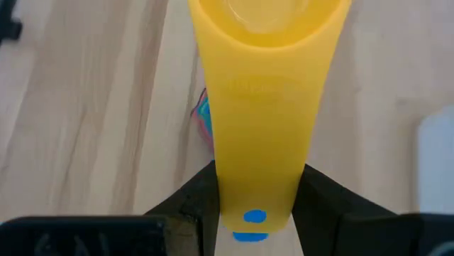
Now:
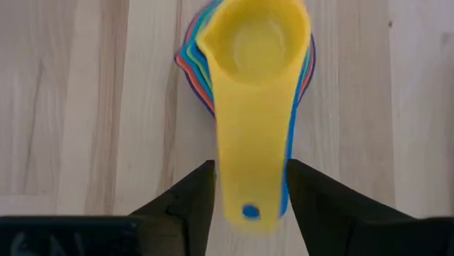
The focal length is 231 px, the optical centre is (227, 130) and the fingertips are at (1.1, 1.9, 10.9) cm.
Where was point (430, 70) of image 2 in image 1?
[389, 126]
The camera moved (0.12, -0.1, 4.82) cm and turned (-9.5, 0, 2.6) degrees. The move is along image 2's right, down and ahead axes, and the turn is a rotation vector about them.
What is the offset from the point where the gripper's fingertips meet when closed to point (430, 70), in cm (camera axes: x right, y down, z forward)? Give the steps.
Match in image 1: (389, 126)
Lens distortion: small
Corrected for the turn = (389, 126) rotated by (9.5, 0, -2.6) degrees = (391, 80)
Shift in x = 391 - 430 = -39 px
Pixels from centre = 391 - 227 = 164 px
Depth = (focal length * move right - pixels from centre * move ahead) / shift = (231 * 0.12 - 164 * 4.82) / (-39) = (27.72 - 790.48) / (-39) = -762.76 / (-39) = 19.6 cm
Right of the camera ≈ 17.5 cm
Down from the camera ≈ -5.1 cm
From the fingertips = (right, down, depth) - fingertips = (17.5, -5.1, 19.6) - (1.1, 1.9, 10.9) = (16.4, -7.0, 8.7) cm
Between the fingers? no
